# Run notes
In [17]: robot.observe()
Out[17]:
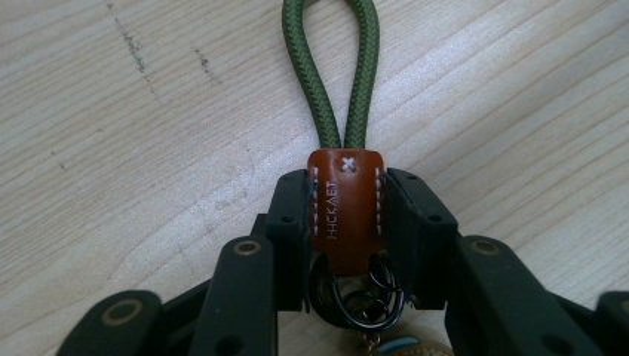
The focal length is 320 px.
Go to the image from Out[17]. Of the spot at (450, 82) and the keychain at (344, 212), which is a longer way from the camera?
the spot at (450, 82)

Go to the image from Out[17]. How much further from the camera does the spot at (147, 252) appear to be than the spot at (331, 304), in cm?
approx. 2.5 cm

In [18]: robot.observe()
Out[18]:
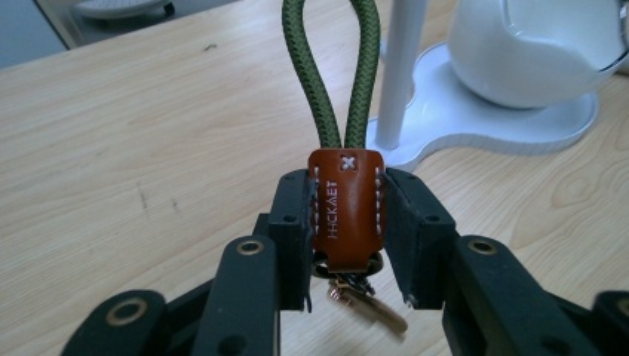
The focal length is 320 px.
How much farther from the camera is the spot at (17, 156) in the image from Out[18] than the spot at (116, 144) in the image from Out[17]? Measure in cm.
17.3 cm

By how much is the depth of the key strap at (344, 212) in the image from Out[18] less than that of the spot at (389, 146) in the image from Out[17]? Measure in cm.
2.4 cm

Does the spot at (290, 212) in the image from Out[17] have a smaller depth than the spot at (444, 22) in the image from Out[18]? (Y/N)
Y

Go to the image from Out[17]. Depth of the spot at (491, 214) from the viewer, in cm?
approx. 11.0 cm

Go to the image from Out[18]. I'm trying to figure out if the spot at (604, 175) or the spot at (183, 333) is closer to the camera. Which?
the spot at (183, 333)

